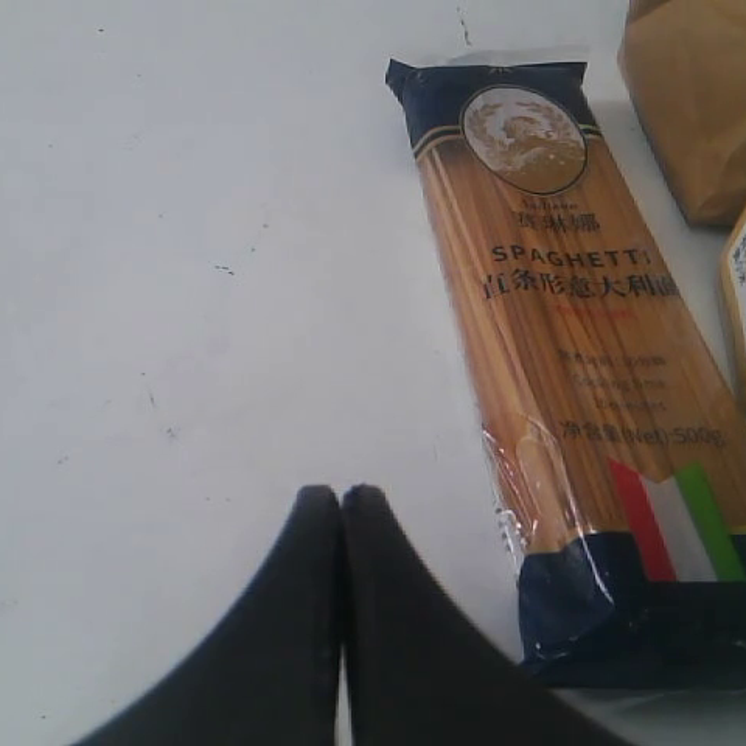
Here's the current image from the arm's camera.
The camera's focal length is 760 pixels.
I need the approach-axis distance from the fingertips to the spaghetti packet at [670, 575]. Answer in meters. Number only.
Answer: 0.031
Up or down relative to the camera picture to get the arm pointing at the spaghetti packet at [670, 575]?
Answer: down
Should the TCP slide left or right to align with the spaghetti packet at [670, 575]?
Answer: right
